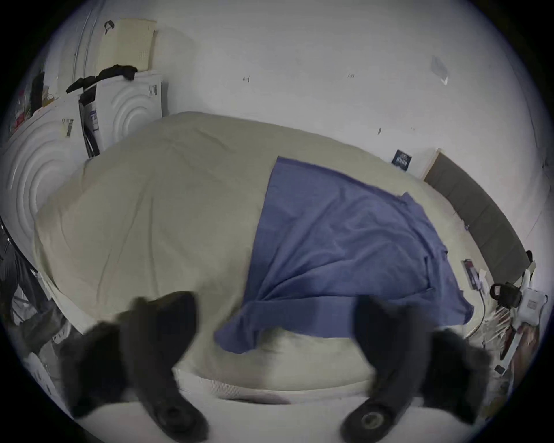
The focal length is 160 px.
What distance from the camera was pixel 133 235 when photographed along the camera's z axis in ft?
0.789

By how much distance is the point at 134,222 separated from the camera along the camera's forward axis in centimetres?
26.0

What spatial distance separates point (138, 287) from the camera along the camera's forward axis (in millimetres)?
185
